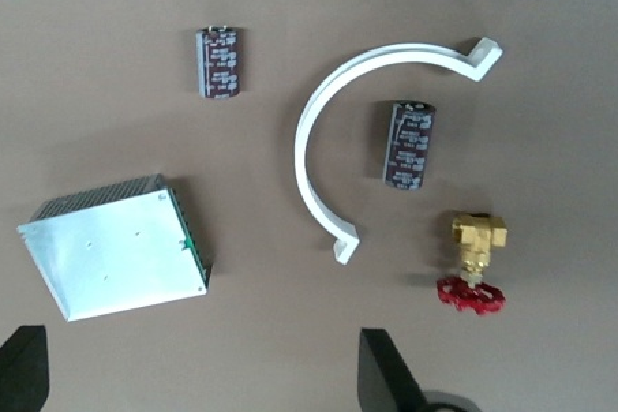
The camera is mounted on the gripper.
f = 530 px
What does the arm have to do, in the gripper's frame, to bring its fingertips to the white curved clip at column 472, row 66?
Answer: 17.1 cm to the right, 10.7 cm up, 20.4 cm forward
How much approach distance remains between the fingertips and the capacitor at column 412, row 118?
Answer: 21.6 cm
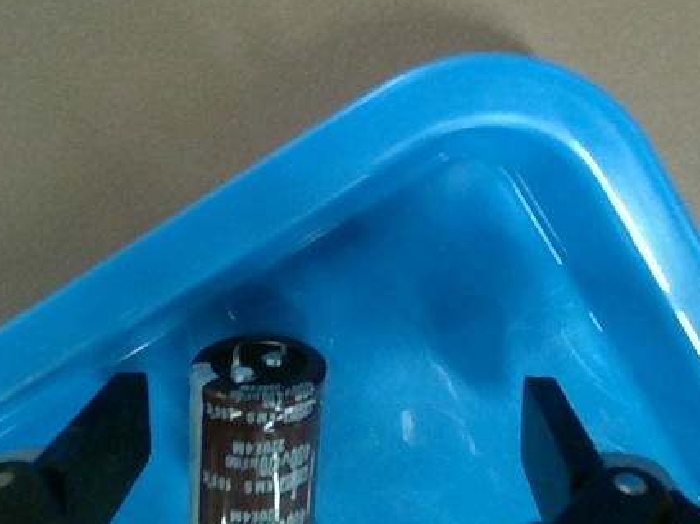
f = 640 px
What does the arm have to do, in the gripper's frame, to bring its fingertips to the dark cylindrical capacitor at column 256, row 383?
Answer: 1.5 cm to the left, 2.0 cm up, 2.9 cm back
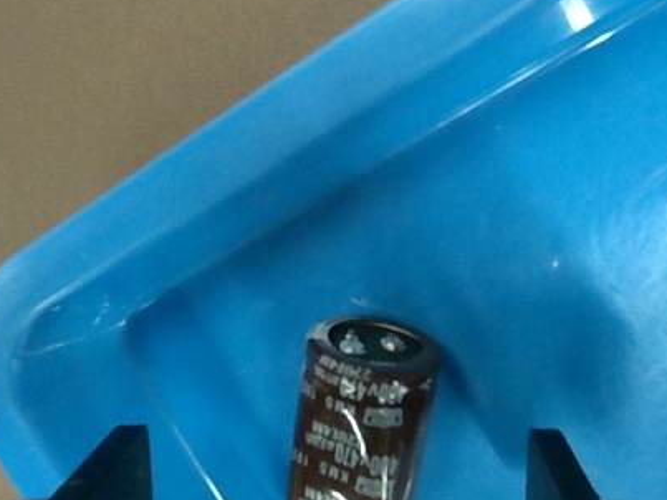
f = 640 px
What does the arm have to do, in the gripper's frame, to bring its fingertips to the dark cylindrical capacitor at column 368, row 383?
Answer: 0.8 cm to the right, 3.3 cm up, 3.3 cm back
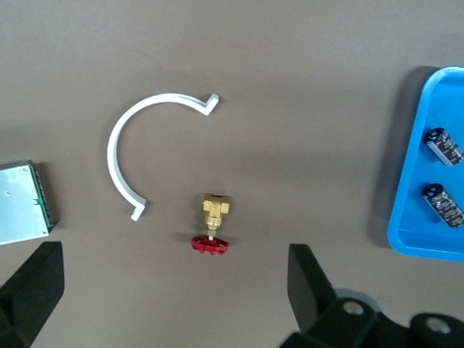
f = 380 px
What does the arm have to do, in the gripper's frame, to bring its fingertips to the white curved plastic clip at column 193, row 103?
Answer: 0.1 cm to the right, 5.5 cm up, 32.5 cm forward
